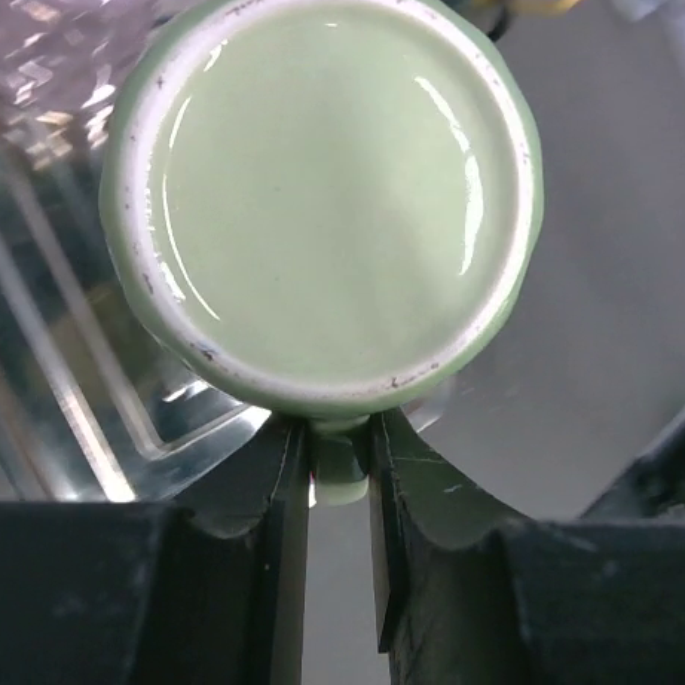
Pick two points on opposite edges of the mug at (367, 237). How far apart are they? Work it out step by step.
Physical size ≈ 7.2 cm
Endpoints: (146, 53), (489, 338)
Size in the image = √((489 - 146)² + (338 - 53)²) = 446 px
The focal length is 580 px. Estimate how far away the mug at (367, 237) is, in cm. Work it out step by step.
Depth = focal length · physical size / size in the image = 580 · 7.2 / 446 = 9.4 cm
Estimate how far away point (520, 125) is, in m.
0.10
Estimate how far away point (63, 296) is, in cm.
28.7
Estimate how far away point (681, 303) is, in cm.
56.8
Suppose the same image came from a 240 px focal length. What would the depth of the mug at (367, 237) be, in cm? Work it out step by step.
Depth = focal length · physical size / size in the image = 240 · 7.2 / 446 = 3.9 cm
